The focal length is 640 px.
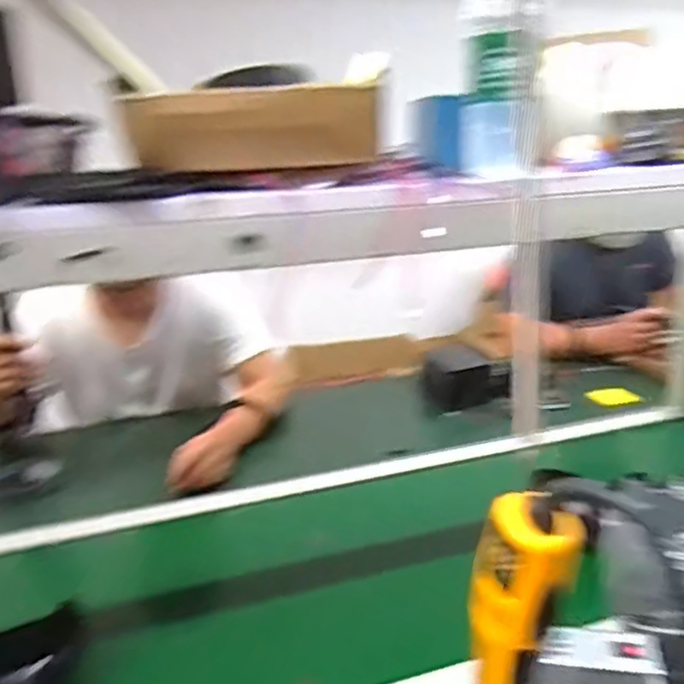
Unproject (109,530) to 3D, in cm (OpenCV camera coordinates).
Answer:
(-34.0, 27.8, 97.2)

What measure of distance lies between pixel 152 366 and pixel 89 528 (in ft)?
1.420

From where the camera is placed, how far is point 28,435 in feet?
4.267

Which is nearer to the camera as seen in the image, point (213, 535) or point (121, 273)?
point (121, 273)

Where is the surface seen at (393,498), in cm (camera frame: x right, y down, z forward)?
(8.4, 25.1, 101.8)

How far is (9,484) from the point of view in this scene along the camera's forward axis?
3.666 ft

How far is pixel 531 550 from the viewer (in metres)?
0.279

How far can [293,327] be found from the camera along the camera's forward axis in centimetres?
169.8

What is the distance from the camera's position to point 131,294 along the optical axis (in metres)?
1.241

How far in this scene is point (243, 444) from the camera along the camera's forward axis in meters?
1.118

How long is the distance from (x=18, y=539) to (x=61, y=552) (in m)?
0.073

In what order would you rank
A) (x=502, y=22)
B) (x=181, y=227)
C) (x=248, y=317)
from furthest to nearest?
(x=248, y=317) → (x=502, y=22) → (x=181, y=227)

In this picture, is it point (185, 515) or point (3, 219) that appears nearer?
point (3, 219)

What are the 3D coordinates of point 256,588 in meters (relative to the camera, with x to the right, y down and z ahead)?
(-0.109, 0.317, 0.833)

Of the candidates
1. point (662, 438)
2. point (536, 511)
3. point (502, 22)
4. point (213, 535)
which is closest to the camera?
point (536, 511)

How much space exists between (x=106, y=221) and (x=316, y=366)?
1.456 meters

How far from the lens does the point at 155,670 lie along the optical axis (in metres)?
0.744

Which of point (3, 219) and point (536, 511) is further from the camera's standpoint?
point (3, 219)

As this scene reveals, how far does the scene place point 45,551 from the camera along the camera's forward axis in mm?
956

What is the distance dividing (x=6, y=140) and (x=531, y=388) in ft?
1.438

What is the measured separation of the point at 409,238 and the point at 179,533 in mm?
685

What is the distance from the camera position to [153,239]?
0.463 metres

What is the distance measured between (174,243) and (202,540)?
0.654 meters
